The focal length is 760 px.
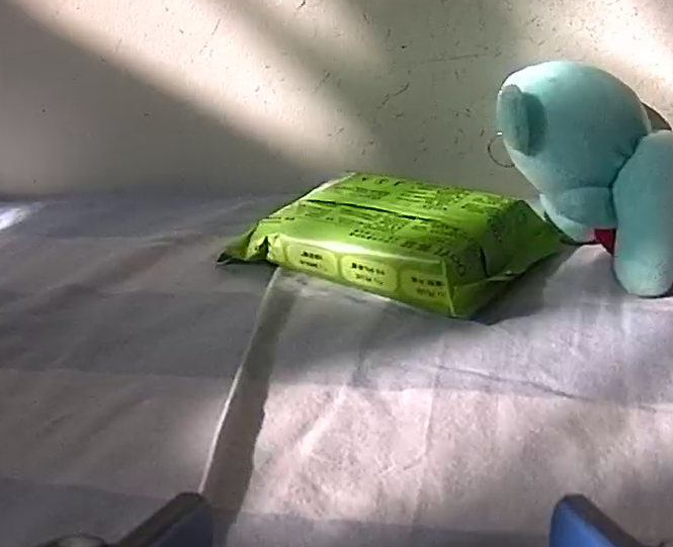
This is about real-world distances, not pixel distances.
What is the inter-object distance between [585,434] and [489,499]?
0.042m

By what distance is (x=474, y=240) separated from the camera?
11.74 inches

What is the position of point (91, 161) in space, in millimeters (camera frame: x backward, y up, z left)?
(-446, 70, 151)

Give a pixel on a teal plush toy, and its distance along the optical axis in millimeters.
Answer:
[620,174], 298 millimeters

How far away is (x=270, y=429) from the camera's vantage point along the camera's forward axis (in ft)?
0.781

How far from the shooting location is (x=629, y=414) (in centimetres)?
22.5

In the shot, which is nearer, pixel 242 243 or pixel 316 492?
pixel 316 492

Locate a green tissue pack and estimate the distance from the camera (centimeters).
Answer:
(403, 250), 29.2 centimeters

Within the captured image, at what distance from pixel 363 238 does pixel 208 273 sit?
0.078m

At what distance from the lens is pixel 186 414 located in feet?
0.820

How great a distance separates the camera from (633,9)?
0.341 metres

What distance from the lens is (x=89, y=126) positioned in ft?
1.423

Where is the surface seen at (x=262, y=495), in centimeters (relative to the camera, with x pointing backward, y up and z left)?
(-21.2, -6.4, 2.2)

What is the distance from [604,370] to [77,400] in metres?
0.188

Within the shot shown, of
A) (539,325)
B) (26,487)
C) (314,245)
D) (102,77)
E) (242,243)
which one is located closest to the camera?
(26,487)

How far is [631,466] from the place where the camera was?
205 mm

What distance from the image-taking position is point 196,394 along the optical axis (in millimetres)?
259

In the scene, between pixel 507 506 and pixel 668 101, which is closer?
pixel 507 506

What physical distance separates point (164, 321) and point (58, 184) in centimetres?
20.2
